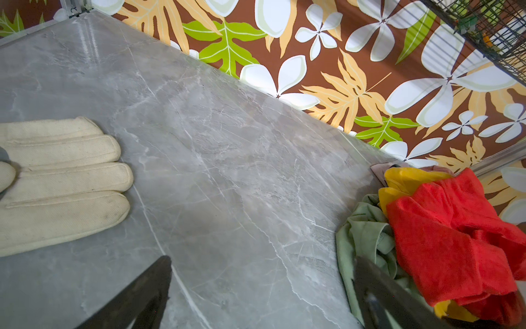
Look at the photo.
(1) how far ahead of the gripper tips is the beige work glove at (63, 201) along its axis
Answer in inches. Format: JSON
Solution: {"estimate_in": 3.3}
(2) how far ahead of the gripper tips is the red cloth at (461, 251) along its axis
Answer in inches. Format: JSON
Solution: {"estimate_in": 3.4}
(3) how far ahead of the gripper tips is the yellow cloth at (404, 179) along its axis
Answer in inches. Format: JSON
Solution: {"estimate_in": 10.8}
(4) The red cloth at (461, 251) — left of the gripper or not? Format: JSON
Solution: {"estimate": false}
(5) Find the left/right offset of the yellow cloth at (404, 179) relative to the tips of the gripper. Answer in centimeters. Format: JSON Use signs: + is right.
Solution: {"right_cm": 31.1}
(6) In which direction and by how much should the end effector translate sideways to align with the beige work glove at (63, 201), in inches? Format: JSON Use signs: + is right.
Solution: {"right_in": -7.5}
